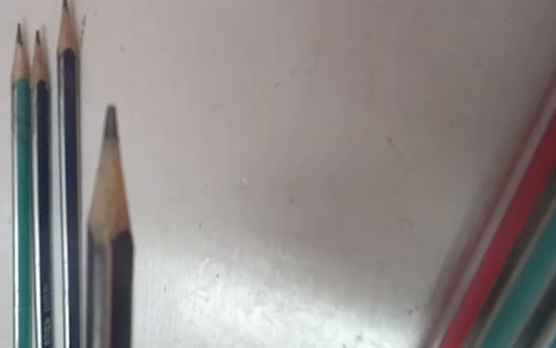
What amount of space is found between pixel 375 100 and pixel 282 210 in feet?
0.124

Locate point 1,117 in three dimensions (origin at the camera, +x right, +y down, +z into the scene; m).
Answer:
(-0.109, -0.022, 0.172)

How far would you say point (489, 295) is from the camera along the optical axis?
148 mm

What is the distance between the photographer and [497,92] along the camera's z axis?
14.3cm

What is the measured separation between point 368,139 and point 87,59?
0.309ft

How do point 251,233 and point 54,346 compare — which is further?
point 54,346

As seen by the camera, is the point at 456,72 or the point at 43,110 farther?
the point at 43,110

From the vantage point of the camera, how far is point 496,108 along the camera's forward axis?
0.144m

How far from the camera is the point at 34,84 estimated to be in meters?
0.165

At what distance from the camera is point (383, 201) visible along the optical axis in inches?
5.91

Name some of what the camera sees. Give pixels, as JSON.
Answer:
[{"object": "bare-tipped black pencil", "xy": [118, 283]}]

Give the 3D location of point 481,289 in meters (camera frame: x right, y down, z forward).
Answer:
(0.049, 0.029, 0.148)

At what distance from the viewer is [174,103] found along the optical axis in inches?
6.20

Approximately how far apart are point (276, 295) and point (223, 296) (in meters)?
0.017

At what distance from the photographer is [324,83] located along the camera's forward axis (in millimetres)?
149

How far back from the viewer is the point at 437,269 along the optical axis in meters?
0.150

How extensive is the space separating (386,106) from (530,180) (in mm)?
36
